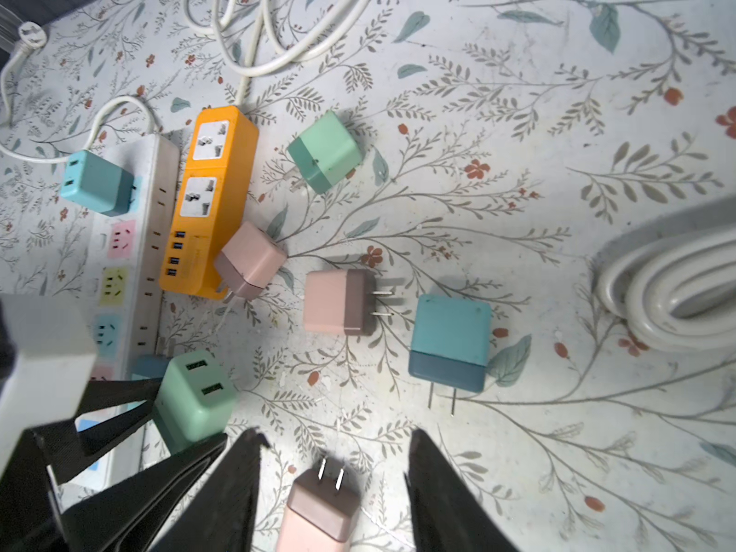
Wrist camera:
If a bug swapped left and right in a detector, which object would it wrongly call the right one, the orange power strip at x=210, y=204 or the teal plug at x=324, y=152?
The orange power strip
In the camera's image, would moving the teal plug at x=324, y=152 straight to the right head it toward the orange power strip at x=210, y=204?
No
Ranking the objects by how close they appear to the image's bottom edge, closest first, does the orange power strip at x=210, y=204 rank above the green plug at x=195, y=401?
No
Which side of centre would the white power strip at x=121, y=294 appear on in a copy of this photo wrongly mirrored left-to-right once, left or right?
Right
